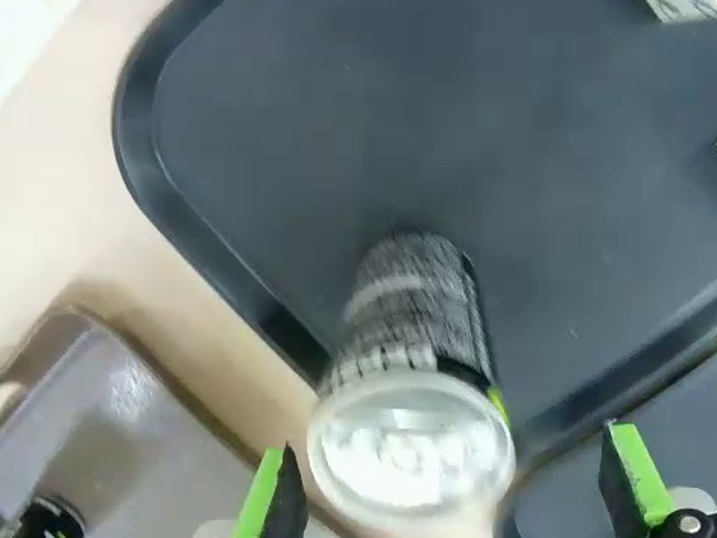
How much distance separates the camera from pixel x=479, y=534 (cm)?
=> 29.6
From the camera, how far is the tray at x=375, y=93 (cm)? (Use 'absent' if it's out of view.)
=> 20.7
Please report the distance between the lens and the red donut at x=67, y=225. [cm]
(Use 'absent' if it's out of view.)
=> absent
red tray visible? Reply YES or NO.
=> NO.
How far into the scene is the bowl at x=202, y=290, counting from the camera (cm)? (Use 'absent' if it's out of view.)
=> absent
